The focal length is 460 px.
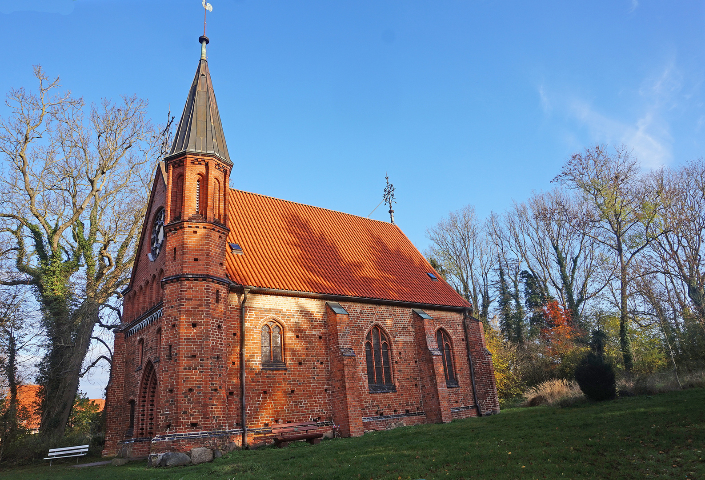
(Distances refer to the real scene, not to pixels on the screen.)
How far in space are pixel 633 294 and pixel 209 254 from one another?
19809 millimetres

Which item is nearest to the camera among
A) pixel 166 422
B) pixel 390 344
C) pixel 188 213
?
pixel 166 422

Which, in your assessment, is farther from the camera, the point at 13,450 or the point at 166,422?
the point at 13,450

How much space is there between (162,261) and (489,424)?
11311 millimetres

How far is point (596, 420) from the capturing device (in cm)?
1151

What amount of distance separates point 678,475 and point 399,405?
400 inches

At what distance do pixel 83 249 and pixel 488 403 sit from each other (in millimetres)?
19662

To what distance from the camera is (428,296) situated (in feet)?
64.5

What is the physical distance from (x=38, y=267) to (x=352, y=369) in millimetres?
15118

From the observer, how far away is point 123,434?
1551cm

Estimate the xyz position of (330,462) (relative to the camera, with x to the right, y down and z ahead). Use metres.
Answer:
(-0.45, 4.68, 9.73)

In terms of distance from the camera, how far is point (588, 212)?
26.4 metres

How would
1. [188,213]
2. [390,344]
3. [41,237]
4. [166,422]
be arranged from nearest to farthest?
[166,422]
[188,213]
[390,344]
[41,237]

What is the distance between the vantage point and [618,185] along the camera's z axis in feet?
82.8

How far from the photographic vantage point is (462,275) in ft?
123

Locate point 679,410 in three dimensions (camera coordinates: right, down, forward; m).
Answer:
(8.08, 4.22, 11.41)

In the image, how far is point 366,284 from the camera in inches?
713

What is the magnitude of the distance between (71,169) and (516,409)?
22650 millimetres

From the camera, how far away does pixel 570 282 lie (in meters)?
31.2

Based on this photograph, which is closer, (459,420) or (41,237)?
(459,420)

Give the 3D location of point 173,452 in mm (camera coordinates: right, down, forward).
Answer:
(-4398, 5217, 11359)

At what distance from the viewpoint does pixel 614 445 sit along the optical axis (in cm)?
913

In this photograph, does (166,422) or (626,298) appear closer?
(166,422)
